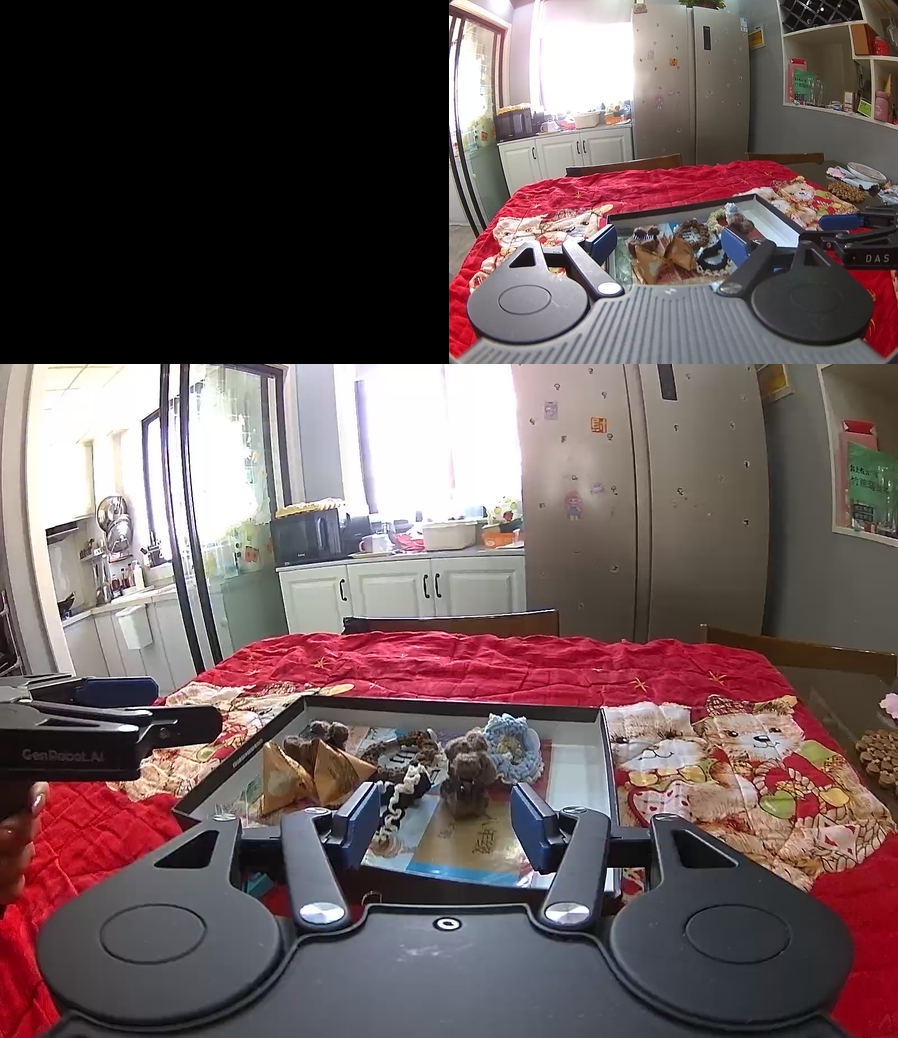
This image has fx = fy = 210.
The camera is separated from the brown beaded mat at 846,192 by 19.8 in.
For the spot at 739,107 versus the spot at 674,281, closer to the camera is the spot at 674,281.
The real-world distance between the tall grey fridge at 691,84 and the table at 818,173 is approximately 41.1 in.
